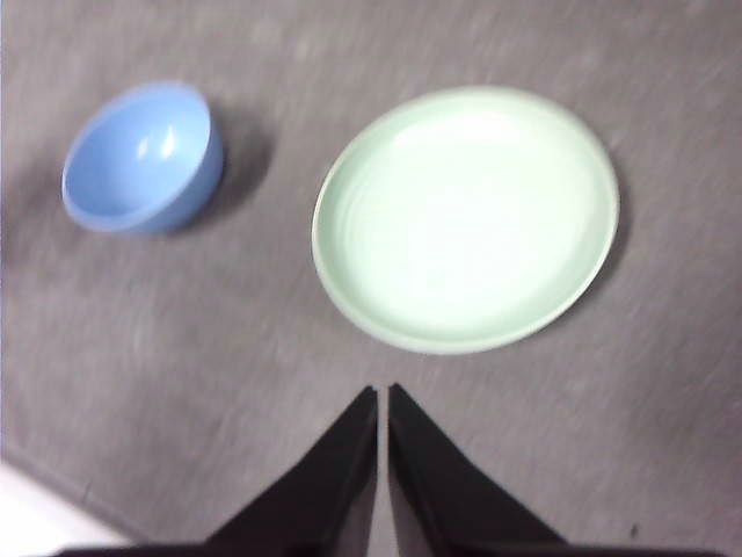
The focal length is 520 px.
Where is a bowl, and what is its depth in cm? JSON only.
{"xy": [142, 159], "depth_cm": 46.6}
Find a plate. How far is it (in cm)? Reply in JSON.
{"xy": [465, 217], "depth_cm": 37.1}
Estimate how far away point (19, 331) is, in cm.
44.1
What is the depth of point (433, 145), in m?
0.408
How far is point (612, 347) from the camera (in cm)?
31.0
